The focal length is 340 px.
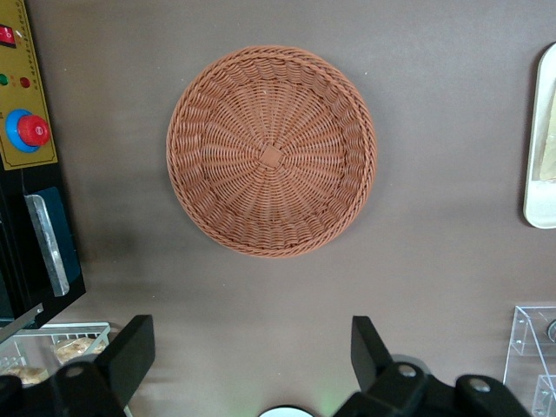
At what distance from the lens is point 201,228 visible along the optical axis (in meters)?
0.506

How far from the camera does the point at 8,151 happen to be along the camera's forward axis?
0.433 meters

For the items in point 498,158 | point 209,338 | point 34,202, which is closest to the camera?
point 34,202

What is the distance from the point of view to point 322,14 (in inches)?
18.02

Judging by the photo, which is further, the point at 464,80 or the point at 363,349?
the point at 464,80

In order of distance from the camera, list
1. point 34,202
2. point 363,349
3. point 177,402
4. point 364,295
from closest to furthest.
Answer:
point 363,349, point 34,202, point 364,295, point 177,402

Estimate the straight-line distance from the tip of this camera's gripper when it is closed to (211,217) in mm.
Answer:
370

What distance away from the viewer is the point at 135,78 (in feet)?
1.648

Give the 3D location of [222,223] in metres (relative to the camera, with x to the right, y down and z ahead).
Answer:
(-0.090, 0.017, 0.525)

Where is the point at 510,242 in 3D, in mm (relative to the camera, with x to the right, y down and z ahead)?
(366, 47, 532)

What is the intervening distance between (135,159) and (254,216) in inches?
8.38

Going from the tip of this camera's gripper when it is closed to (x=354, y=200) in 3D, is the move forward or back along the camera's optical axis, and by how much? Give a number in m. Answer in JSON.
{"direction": "forward", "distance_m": 0.314}

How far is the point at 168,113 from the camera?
1.686 feet

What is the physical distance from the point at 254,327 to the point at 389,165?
371mm

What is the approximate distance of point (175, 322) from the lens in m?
0.631

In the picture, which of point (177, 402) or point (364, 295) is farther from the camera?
point (177, 402)

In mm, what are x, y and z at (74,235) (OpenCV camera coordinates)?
(-362, 40, 589)

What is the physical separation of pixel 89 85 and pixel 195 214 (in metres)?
0.255

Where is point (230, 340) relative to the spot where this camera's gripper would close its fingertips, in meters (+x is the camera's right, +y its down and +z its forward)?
(-0.082, 0.187, 0.469)

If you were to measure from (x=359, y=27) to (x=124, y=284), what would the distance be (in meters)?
0.572

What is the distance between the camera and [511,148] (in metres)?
0.489

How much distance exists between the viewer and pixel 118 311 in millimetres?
633

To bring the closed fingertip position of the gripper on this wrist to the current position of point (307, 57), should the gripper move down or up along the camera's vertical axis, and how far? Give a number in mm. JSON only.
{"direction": "up", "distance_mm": 249}

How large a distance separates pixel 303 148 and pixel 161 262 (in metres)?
0.320

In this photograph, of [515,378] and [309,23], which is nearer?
[309,23]

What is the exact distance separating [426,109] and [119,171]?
48.4cm

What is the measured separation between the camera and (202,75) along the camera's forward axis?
1.462 feet
